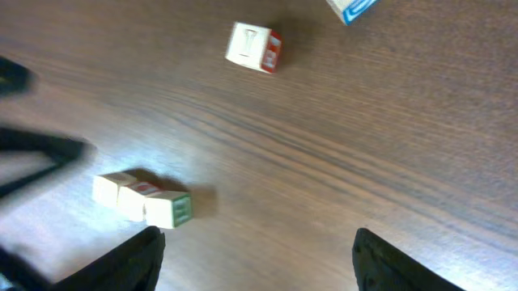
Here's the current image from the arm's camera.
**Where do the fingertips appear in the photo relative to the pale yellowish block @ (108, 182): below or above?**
below

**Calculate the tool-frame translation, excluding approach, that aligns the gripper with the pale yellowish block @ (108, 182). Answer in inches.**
left by 6 inches / down by 3 inches

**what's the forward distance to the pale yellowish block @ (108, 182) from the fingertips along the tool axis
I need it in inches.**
7 inches

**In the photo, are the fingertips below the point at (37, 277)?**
no

